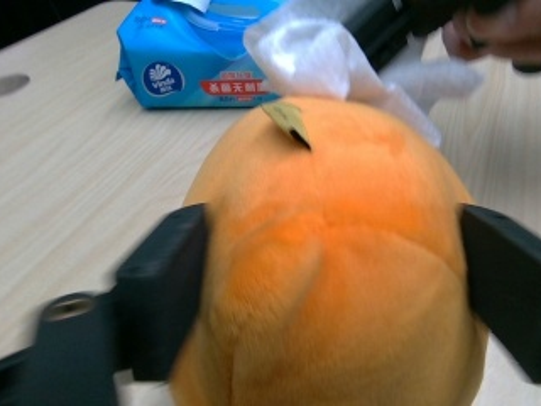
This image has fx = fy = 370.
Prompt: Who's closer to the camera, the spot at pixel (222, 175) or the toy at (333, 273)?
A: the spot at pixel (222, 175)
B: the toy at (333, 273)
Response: B

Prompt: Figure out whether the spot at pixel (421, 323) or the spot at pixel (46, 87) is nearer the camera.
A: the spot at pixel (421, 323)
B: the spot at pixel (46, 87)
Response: A

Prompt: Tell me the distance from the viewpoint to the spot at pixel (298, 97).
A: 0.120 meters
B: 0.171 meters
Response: A

